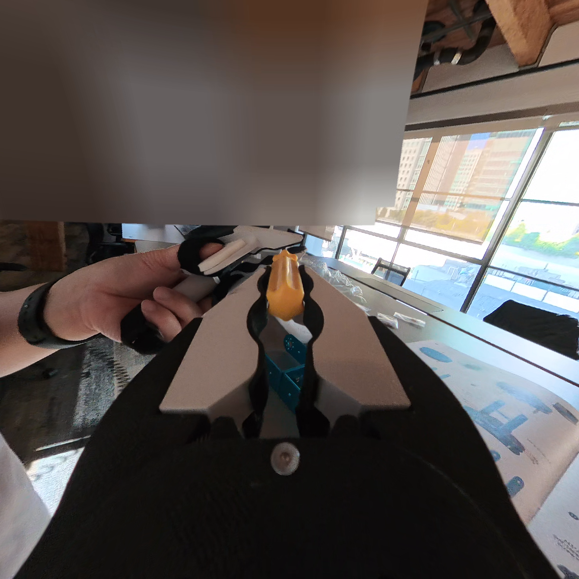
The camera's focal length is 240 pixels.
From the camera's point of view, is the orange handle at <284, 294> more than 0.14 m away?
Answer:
no
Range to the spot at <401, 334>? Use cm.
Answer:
45.1 cm
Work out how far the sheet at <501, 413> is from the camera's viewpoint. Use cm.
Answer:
26.5 cm
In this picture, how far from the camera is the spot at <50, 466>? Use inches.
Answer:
44.1 in
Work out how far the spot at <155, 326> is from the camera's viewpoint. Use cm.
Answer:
19.0 cm
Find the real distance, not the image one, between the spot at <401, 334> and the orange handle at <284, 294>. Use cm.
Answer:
40.9 cm
